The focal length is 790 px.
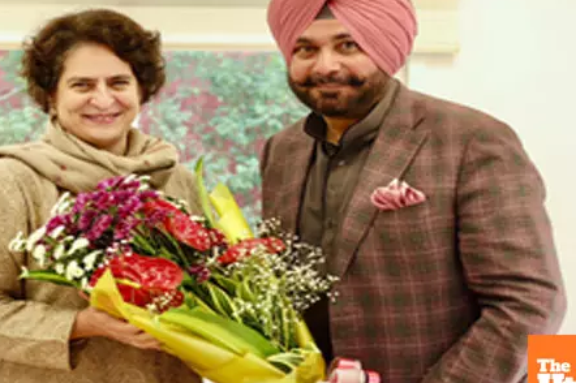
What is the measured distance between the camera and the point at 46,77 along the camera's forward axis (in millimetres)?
1782

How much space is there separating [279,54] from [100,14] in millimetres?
1291

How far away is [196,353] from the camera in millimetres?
1345

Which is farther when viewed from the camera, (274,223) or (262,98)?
(262,98)

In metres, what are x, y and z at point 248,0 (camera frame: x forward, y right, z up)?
(2.83, -0.14, 0.68)

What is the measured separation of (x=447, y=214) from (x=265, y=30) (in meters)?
1.49

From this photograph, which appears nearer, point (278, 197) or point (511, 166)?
point (511, 166)

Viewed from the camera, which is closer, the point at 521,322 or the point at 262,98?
the point at 521,322

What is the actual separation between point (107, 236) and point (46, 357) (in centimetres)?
30

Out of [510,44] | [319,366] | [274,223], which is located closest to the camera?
[319,366]

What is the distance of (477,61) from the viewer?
2860mm

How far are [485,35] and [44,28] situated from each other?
1662 millimetres

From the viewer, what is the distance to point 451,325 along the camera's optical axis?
5.24 ft

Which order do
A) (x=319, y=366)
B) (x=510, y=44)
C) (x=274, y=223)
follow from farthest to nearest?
(x=510, y=44), (x=274, y=223), (x=319, y=366)

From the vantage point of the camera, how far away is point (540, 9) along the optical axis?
2857 millimetres

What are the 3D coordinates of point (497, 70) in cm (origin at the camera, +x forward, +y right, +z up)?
(286, 75, 43)

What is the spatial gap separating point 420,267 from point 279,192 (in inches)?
15.9

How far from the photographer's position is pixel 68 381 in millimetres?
1603

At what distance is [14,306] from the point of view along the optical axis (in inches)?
61.2

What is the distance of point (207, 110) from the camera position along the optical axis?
307cm

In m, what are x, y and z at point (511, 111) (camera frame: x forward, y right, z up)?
(2.86, 0.80, 0.29)

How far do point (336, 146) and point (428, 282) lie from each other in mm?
361

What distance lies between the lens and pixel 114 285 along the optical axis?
1.32 m
